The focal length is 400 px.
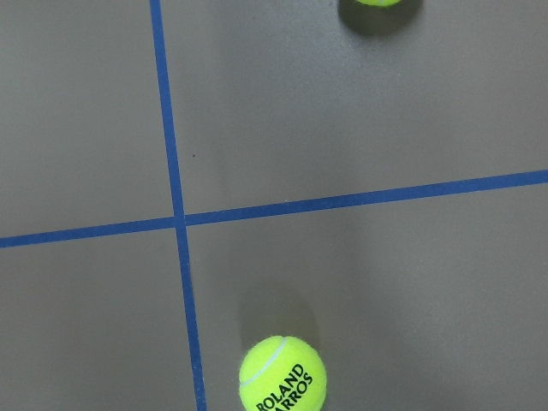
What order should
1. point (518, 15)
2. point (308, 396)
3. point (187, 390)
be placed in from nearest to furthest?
point (308, 396)
point (518, 15)
point (187, 390)

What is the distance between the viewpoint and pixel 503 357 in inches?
12.52

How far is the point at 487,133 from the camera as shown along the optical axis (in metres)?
0.32

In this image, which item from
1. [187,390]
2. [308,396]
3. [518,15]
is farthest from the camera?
[187,390]

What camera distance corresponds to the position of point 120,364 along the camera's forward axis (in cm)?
37.9

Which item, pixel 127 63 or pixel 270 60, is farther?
pixel 127 63

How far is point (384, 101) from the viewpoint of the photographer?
1.078 feet

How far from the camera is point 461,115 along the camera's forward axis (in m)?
0.32

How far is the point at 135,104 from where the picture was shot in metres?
0.37

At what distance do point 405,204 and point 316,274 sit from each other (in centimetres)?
9.6

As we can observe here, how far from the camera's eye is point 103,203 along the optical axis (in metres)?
0.38

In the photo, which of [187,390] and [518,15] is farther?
[187,390]

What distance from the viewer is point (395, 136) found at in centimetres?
32.8

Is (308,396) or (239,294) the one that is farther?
(239,294)

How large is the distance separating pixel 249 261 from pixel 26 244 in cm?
22.8

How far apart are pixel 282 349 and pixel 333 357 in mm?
65

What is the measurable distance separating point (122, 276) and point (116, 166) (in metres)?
0.10

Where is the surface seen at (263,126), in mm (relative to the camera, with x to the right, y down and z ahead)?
(-10, -68, 347)

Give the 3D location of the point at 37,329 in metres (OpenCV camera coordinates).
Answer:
(-0.237, 0.125, 0.394)

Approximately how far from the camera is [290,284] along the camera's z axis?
13.65 inches

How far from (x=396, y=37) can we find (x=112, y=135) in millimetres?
268

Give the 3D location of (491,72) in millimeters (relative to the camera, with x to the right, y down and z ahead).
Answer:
(173, -105, 313)

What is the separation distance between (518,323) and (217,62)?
335mm
